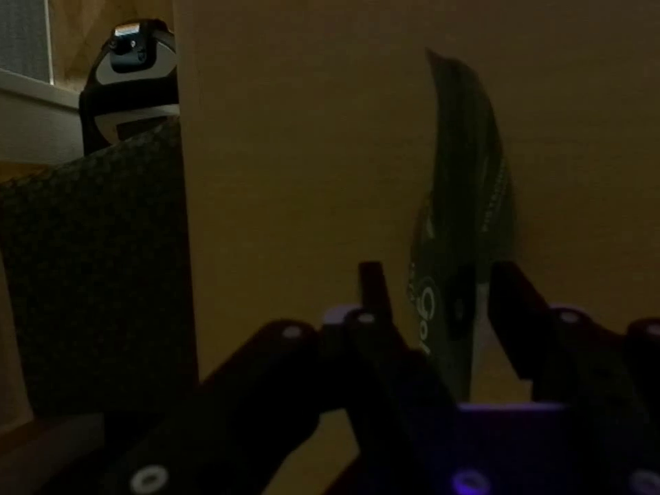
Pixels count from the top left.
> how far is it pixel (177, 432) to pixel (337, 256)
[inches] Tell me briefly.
Just about 10.5 in.
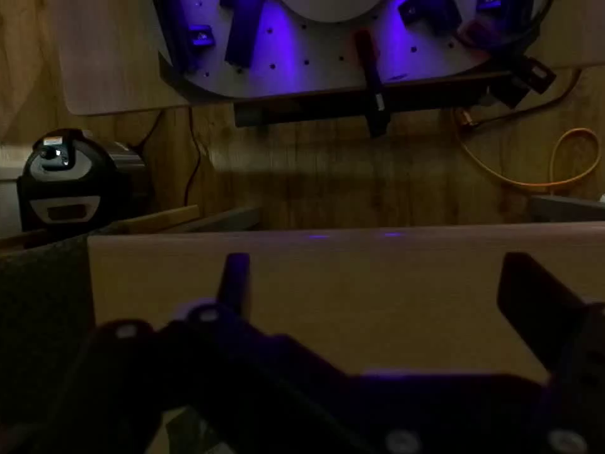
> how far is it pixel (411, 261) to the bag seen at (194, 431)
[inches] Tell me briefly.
Just about 12.4 in.
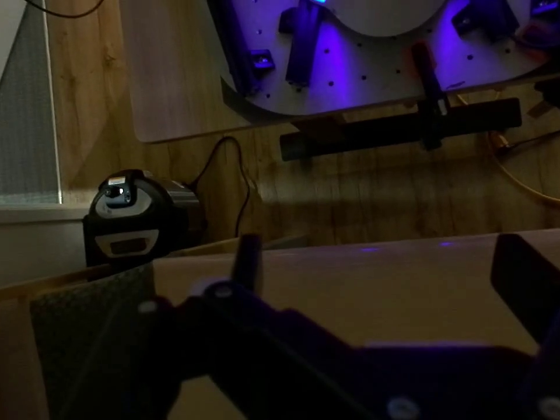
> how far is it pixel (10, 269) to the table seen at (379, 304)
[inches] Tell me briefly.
Just about 41.3 in.
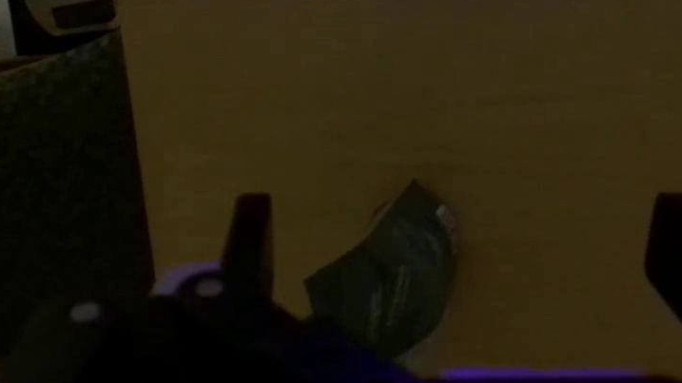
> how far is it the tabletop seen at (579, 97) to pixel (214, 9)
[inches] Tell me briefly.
Just about 9.8 in.
